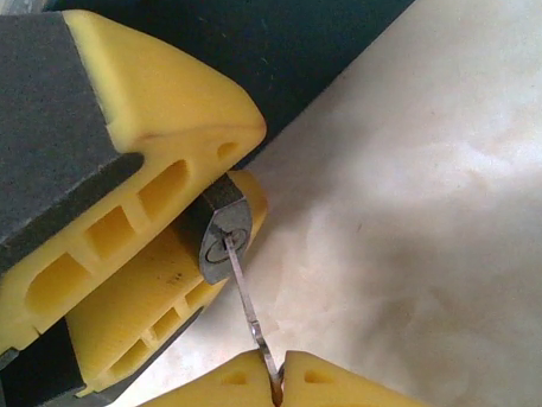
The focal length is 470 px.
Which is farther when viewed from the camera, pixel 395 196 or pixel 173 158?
pixel 395 196

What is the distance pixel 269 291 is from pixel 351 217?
34 mm

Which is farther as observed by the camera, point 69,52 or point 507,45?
point 507,45

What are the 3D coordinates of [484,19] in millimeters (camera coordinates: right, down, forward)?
(49, -42, 105)

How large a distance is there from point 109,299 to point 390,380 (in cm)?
6.3

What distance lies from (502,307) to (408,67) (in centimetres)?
6.3

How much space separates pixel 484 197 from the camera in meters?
0.10

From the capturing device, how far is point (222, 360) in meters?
0.14

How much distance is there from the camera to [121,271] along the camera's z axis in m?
0.10

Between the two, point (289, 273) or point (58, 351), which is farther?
point (289, 273)

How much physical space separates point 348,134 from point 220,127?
0.06m

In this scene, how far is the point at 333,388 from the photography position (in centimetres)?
7.5

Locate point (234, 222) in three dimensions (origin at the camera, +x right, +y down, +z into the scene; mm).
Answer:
(-7, 4, 95)

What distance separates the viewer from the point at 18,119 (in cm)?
6.7

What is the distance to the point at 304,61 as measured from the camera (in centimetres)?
12.7

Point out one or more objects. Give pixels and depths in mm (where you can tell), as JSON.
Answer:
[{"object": "tiny dark padlock", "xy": [223, 231], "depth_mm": 94}, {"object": "thin grey key", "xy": [250, 311]}]

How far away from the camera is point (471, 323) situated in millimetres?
92

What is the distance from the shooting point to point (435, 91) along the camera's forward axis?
0.11 m
